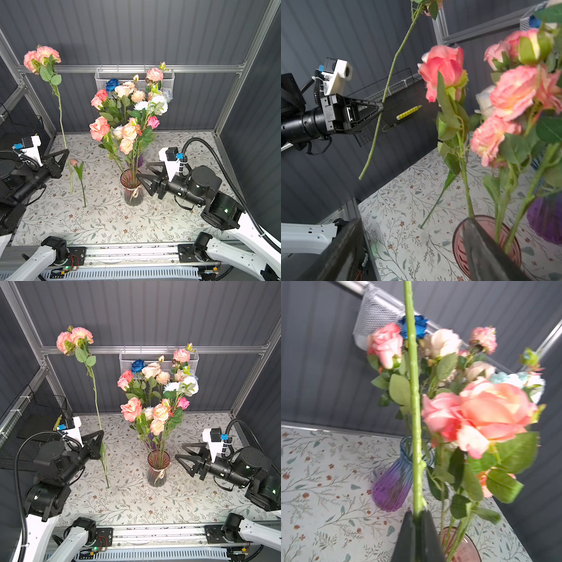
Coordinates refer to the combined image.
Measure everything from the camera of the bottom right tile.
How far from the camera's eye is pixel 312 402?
596 millimetres

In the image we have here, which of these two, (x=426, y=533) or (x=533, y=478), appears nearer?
(x=426, y=533)

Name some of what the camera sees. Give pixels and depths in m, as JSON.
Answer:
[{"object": "coral rose", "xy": [490, 411], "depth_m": 0.168}, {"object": "purple-blue vase", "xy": [392, 483], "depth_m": 0.487}]

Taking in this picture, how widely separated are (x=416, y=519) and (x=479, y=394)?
0.438ft

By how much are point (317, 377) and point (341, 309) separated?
21.2 cm

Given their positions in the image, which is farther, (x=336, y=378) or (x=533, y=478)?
(x=533, y=478)

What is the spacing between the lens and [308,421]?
637mm

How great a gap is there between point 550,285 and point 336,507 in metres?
0.981

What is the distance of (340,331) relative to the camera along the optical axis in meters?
0.493

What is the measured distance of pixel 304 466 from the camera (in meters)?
0.505

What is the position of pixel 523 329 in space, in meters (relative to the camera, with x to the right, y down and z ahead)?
(0.410, -0.349, 0.719)

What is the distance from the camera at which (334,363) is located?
1.777 feet

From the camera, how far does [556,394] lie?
0.755 metres

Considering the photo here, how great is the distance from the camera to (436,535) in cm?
7.6

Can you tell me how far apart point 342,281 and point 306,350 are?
0.206 m

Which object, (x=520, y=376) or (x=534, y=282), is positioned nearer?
(x=520, y=376)

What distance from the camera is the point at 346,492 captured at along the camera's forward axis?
0.515 metres

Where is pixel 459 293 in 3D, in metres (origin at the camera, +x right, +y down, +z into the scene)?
(0.117, -0.369, 0.543)
